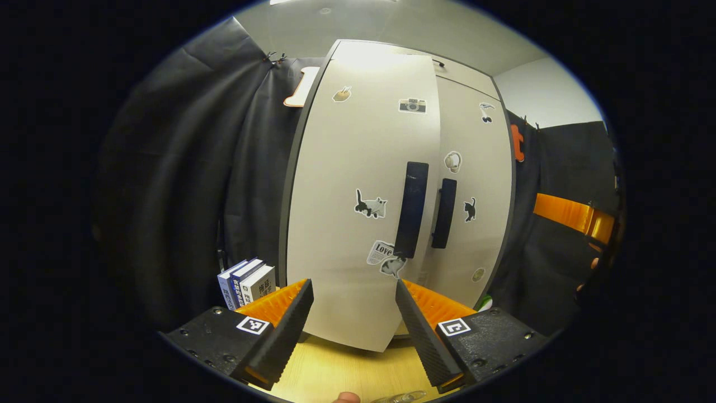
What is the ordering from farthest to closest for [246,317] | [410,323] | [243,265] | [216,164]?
[216,164] > [243,265] > [410,323] > [246,317]

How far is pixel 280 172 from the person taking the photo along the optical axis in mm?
686

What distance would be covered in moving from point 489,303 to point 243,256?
1.075 m

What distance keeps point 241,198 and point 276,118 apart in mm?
424

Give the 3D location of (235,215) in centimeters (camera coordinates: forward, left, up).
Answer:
(62.8, 51.1, -5.5)

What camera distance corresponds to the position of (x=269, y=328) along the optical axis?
6.2cm

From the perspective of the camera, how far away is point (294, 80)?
635 mm

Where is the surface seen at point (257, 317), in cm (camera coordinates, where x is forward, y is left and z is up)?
(7.3, 5.8, -7.5)

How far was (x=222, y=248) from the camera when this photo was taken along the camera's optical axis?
0.611m

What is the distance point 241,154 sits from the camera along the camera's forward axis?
0.617 metres

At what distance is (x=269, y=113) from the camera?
0.646 m

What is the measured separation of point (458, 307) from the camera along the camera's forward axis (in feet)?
0.275

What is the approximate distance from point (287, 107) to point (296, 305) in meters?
0.840

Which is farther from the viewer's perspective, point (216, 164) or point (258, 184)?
point (258, 184)

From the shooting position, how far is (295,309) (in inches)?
3.68

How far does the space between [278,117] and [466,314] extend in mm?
878

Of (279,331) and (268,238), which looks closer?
(279,331)

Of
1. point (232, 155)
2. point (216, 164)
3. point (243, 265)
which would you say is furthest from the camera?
point (232, 155)

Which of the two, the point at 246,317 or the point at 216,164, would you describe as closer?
the point at 246,317

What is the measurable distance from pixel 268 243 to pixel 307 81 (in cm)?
85.7

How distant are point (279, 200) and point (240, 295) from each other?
457 mm

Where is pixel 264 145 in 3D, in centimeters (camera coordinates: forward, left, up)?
(66.0, 39.7, 28.6)

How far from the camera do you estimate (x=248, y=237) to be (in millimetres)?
674
